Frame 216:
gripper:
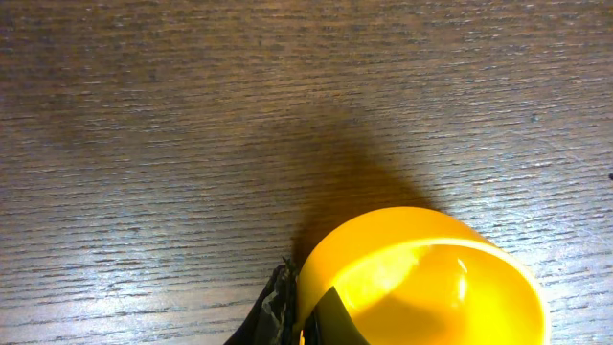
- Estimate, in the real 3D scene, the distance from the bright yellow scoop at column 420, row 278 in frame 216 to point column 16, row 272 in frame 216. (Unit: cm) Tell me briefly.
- Approximately 13.2 cm.
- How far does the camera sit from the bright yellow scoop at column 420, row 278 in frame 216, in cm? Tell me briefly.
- 10.2 cm or so.
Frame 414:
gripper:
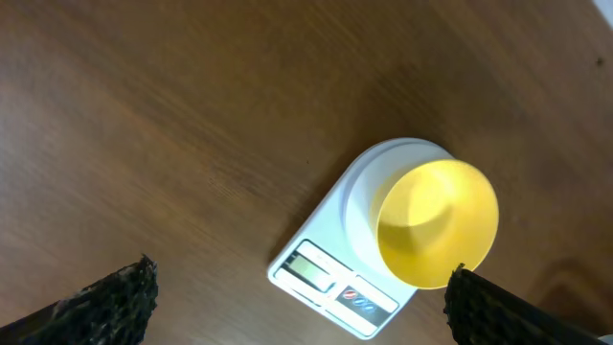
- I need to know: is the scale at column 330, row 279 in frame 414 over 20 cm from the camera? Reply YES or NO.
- YES.
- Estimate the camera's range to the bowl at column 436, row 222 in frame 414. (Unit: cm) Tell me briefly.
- It's about 32.1 cm away.
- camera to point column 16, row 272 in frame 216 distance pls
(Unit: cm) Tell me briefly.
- Looks like 10.1 cm.
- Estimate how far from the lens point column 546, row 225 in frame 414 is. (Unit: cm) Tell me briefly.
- Maybe 40.4 cm.
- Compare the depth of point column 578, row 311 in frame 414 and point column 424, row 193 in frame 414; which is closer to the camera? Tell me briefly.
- Point column 424, row 193 in frame 414 is closest.
